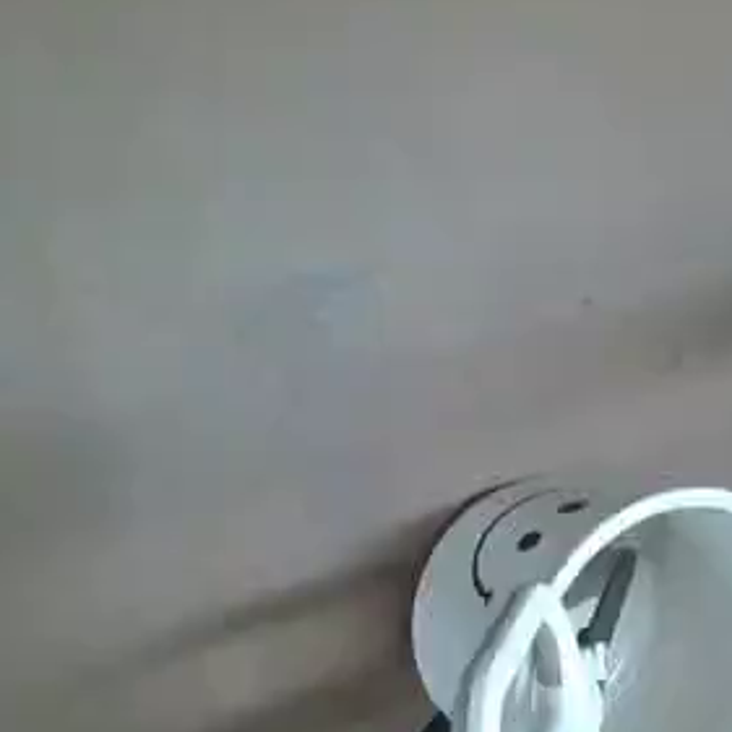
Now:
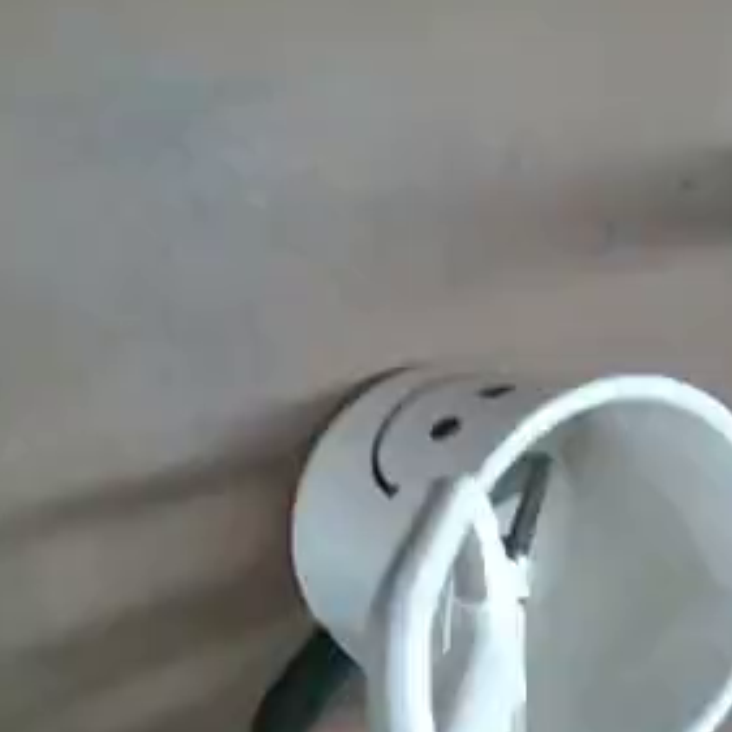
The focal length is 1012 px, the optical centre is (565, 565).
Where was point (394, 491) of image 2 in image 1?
[489, 595]
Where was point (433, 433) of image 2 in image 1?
[520, 545]
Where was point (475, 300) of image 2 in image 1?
[558, 421]
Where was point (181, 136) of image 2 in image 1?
[307, 316]
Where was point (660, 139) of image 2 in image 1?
[717, 265]
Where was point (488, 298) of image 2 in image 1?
[570, 418]
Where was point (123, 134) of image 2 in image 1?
[263, 320]
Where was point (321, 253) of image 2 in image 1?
[425, 396]
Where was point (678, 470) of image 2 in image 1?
out of view
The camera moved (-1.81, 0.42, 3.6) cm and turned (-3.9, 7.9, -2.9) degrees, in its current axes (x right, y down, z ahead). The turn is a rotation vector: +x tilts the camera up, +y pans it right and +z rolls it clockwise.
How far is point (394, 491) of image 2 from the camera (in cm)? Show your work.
Same point in image 1: (489, 595)
Lens distortion: small
Without the rotation = (489, 595) rotated by (3.9, -7.9, 2.9) degrees = (347, 518)
Shift in x = 347 - 394 = -47 px
Pixels from centre = 347 - 565 = -218 px
Depth = (focal length * move right - pixels from centre * move ahead) / shift = (1012 * (-1.81) - (-218) * 3.6) / (-47) = (-1831.72 - (-784.8)) / (-47) = -1046.92 / (-47) = 22.3 cm
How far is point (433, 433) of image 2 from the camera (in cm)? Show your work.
Same point in image 1: (520, 545)
Lens distortion: small
Without the rotation = (520, 545) rotated by (3.9, -7.9, 2.9) degrees = (381, 469)
Shift in x = 381 - 433 = -52 px
Pixels from centre = 381 - 565 = -184 px
Depth = (focal length * move right - pixels from centre * move ahead) / shift = (1012 * (-1.81) - (-184) * 3.6) / (-52) = (-1831.72 - (-662.4)) / (-52) = -1169.32 / (-52) = 22.5 cm
